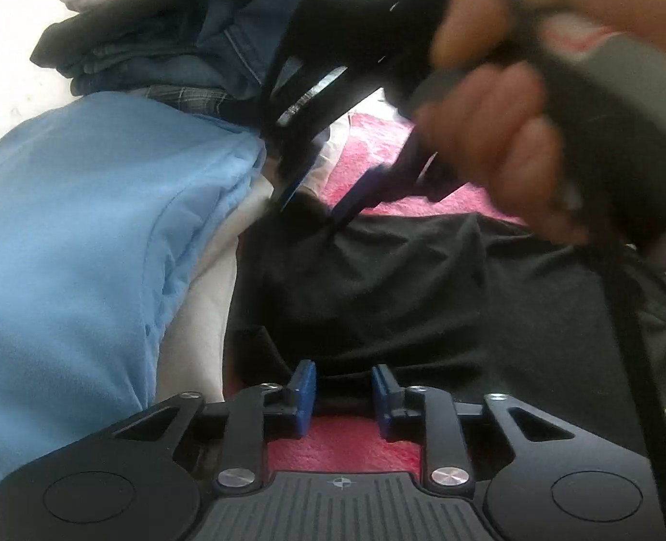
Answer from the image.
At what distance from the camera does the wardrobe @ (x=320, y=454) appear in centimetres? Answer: no wardrobe in this image
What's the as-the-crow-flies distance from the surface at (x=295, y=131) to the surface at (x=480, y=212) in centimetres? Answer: 18.0 centimetres
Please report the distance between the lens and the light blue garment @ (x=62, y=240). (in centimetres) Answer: 9.6 centimetres
